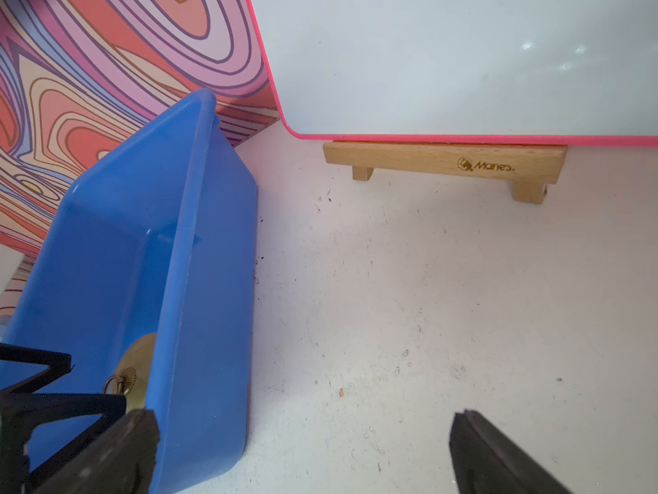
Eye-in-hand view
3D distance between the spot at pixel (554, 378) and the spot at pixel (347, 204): 23 cm
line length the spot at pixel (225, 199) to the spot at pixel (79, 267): 28 cm
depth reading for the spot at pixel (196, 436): 22 cm
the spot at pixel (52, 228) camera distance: 42 cm
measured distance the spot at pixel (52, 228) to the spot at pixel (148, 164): 17 cm
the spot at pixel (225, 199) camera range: 33 cm
